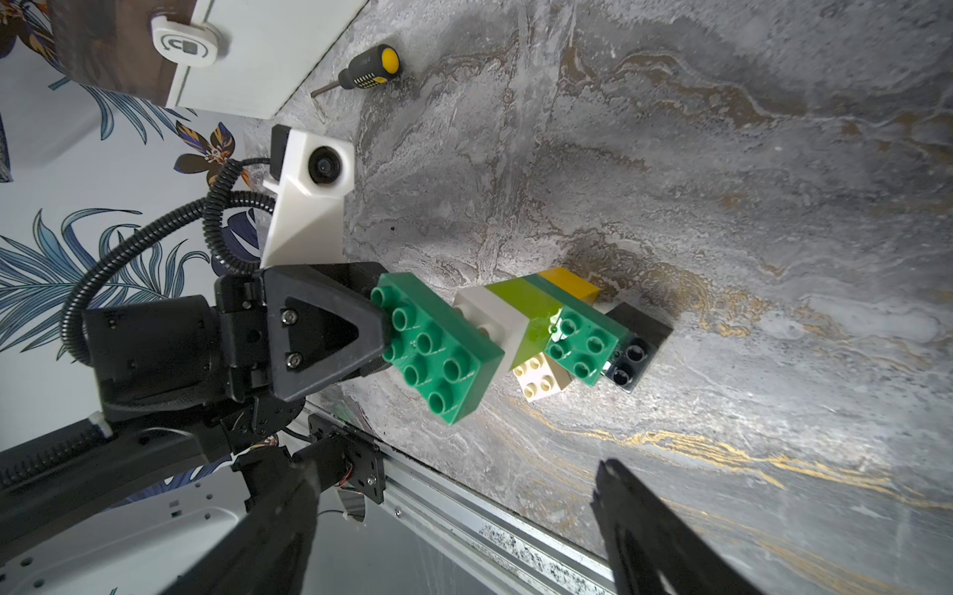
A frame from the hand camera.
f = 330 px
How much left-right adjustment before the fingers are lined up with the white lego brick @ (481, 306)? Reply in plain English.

0.8 cm right to line up with the white lego brick @ (481, 306).

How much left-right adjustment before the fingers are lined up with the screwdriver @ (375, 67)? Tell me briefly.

8.3 cm left to line up with the screwdriver @ (375, 67).

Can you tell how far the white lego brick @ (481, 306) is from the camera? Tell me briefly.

15.3 cm.

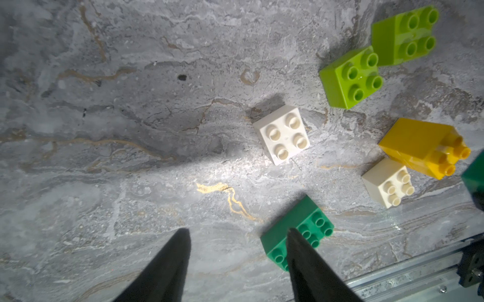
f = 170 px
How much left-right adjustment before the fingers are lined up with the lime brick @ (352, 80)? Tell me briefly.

7.9 cm right to line up with the lime brick @ (352, 80).

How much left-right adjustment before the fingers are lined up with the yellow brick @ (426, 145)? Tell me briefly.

15.2 cm right to line up with the yellow brick @ (426, 145).

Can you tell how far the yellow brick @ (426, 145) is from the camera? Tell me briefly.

13.8 cm.

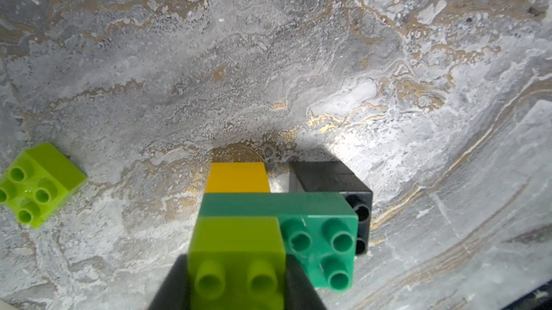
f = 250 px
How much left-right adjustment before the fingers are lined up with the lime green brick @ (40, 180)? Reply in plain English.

10.3 cm left to line up with the lime green brick @ (40, 180).

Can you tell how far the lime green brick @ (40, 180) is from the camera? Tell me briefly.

13.0 cm.

